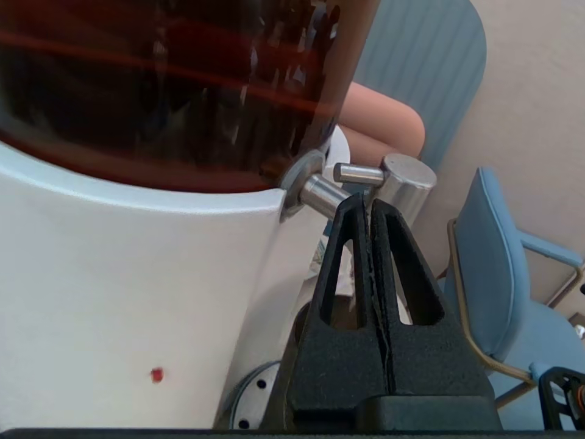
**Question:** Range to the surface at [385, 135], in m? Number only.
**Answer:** 1.088

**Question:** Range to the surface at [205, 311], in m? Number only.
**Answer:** 0.201

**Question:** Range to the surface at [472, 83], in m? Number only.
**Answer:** 0.988

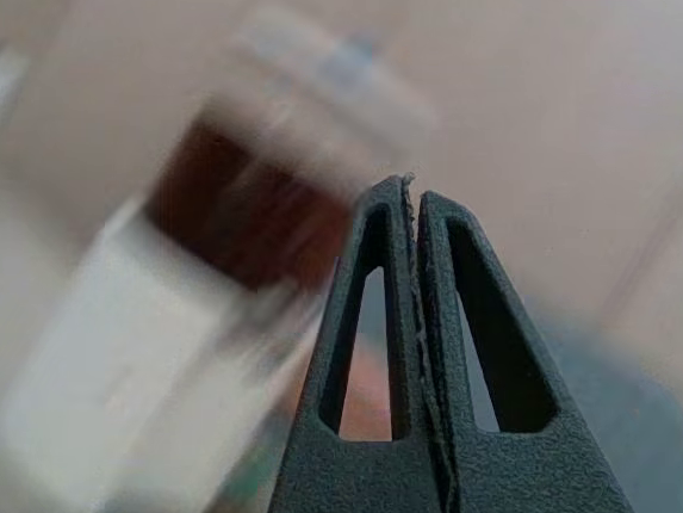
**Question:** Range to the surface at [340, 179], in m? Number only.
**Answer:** 0.647

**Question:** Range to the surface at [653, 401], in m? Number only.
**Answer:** 1.298

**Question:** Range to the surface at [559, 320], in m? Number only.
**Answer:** 1.332

